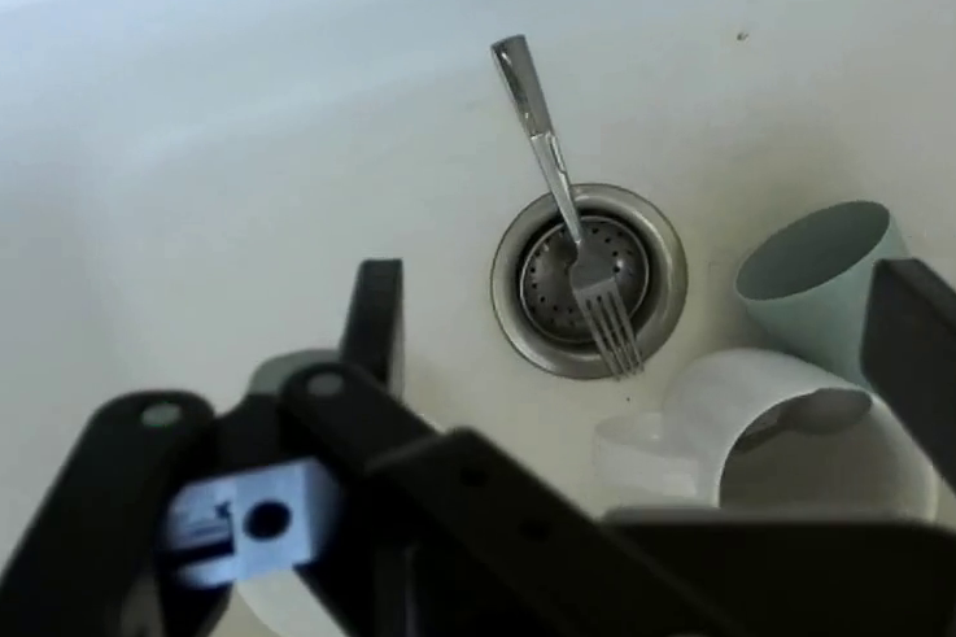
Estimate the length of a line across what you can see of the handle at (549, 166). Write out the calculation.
Real size ≈ 12.5 cm
Opposite edges: (506, 38), (576, 247)
Apparent size = √((576 - 506)² + (247 - 38)²) = 220 px
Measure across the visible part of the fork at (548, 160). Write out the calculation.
Real size ≈ 20.7 cm
Opposite edges: (505, 39), (626, 376)
Apparent size = √((626 - 505)² + (376 - 39)²) = 358 px
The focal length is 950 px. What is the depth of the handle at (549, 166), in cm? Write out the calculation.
Distance from the camera = focal length × real size / apparent size = 950 × 12.5 / 220 = 54.0 cm
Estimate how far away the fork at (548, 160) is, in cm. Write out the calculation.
Distance from the camera = focal length × real size / apparent size = 950 × 20.7 / 358 = 54.9 cm
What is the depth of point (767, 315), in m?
0.491
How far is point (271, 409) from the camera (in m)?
0.119
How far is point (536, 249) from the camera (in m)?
0.546
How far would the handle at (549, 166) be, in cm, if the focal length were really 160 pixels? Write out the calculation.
Distance from the camera = focal length × real size / apparent size = 160 × 12.5 / 220 = 9.1 cm
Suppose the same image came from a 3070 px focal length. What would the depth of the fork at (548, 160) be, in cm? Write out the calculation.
Distance from the camera = focal length × real size / apparent size = 3070 × 20.7 / 358 = 177.5 cm
